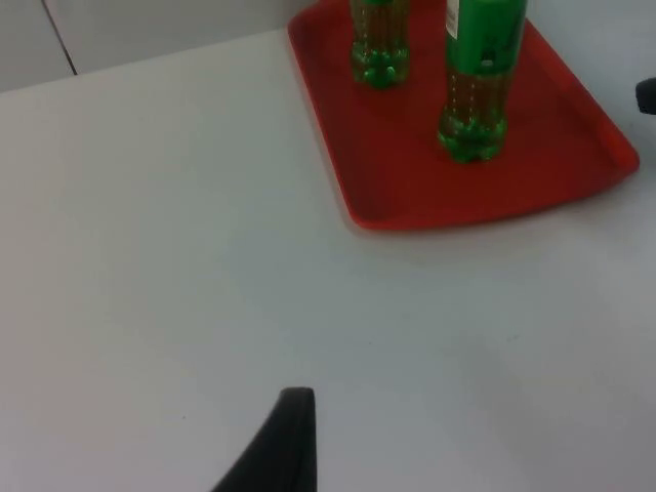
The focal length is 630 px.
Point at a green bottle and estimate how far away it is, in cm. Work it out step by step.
Position in the image: (484, 28)
Edge pixels: (447, 77), (509, 81)
Size in the image = sqrt((509 - 447)^2 + (81 - 77)^2) = 62 px
Real size: about 5.0 cm
Distance from the camera = focal length * real size / size in the image = 630 * 5.0 / 62 = 50.8 cm
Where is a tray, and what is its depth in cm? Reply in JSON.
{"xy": [566, 153], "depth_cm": 57.1}
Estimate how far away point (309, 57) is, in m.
0.692
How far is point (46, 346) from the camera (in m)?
0.479
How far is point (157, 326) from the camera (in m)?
0.483
